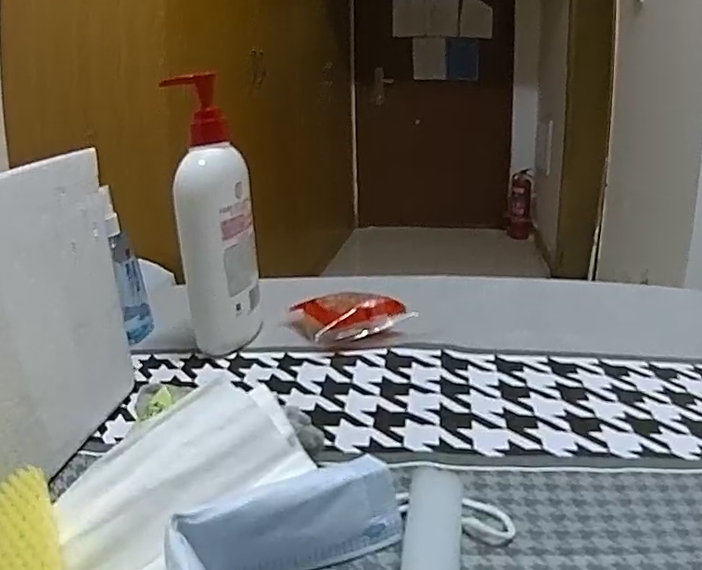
Do you have the mask in sight? Yes or no?
Answer: Yes.
Depth ordering question: point column 280, row 270 in front of point column 402, row 191 relative to the camera? Yes or no?
Answer: Yes.
Can you see a white pump bottle? Yes or no?
Answer: Yes.
